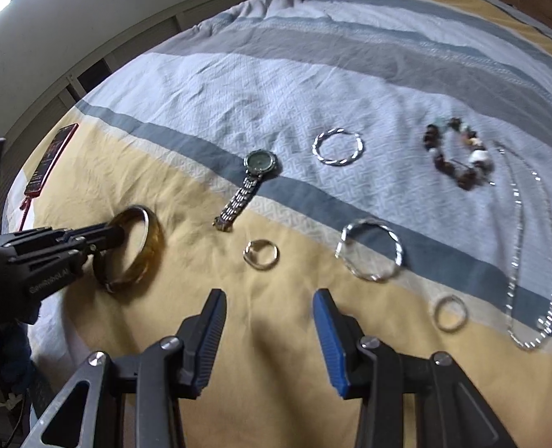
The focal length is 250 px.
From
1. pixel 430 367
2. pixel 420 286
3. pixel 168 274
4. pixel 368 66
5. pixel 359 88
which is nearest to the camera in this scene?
pixel 430 367

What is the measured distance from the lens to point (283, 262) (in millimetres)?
145

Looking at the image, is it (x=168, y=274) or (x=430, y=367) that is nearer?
(x=430, y=367)

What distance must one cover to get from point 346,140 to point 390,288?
0.386ft

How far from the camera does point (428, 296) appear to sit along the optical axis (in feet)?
0.388

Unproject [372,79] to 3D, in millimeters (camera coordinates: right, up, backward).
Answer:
(108, 161, -235)

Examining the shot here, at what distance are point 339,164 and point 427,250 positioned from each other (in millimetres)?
86

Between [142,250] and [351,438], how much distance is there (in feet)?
0.568

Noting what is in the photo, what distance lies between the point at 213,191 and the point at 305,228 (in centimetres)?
7.5

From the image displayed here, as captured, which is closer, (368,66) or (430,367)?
(430,367)

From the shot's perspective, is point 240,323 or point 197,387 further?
point 240,323

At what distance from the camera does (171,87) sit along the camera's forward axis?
0.296 metres

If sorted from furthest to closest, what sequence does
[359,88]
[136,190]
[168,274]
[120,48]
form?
1. [120,48]
2. [359,88]
3. [136,190]
4. [168,274]

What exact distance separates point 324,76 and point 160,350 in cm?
29.1

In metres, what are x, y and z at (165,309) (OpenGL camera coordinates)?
(-0.069, -0.054, -0.142)

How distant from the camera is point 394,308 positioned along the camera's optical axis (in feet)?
0.393

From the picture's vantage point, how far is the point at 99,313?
0.147 metres

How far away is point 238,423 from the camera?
101mm

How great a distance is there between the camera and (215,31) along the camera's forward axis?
1.528 feet

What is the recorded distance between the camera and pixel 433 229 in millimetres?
136

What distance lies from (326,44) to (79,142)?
402 mm

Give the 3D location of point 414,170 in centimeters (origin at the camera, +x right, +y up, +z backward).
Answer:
(9.8, 3.9, -15.9)

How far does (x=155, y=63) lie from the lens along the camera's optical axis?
1.253 ft
